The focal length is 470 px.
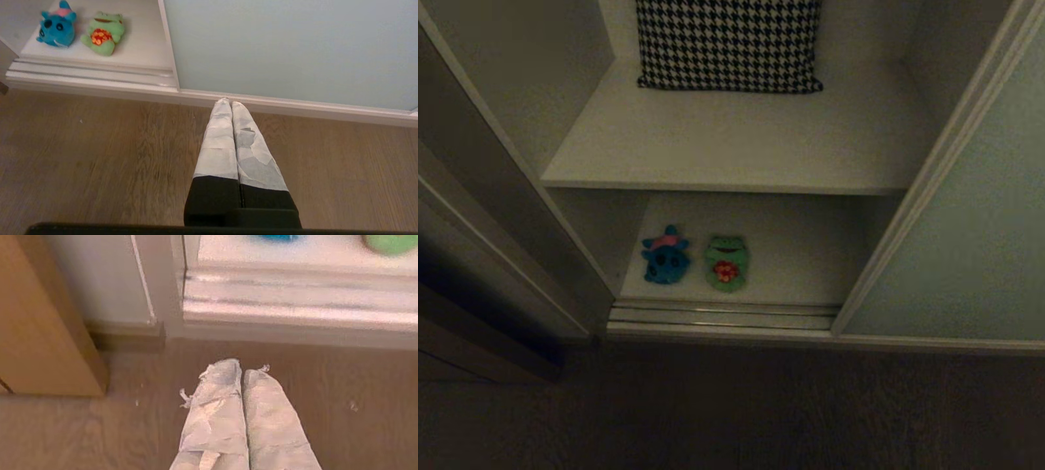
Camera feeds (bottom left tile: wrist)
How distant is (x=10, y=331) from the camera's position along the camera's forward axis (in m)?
0.559

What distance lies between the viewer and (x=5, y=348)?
59.6 centimetres

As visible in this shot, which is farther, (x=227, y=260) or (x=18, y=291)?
(x=227, y=260)

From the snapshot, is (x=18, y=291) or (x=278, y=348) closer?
(x=18, y=291)

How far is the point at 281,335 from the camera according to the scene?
0.773 m

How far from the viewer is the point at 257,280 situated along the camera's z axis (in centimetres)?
76.6

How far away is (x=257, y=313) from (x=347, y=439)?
23.8 centimetres

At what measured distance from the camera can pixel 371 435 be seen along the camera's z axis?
0.704m

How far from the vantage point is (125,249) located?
602mm

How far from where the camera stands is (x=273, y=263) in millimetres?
772

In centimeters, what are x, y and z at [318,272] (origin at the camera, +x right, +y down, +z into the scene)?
(17.6, -12.7, 76.7)

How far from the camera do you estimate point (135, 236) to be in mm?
585

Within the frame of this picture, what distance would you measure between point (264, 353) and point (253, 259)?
15.3 centimetres

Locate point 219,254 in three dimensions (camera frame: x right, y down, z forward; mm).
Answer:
(18, -159, 783)

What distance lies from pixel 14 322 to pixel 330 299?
46.7 centimetres

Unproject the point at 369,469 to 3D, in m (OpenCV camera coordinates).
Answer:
(0.238, 0.173, 0.679)

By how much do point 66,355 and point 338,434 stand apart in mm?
417

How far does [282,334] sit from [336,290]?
107mm

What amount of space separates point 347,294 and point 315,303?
52mm

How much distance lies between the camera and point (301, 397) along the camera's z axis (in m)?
0.734
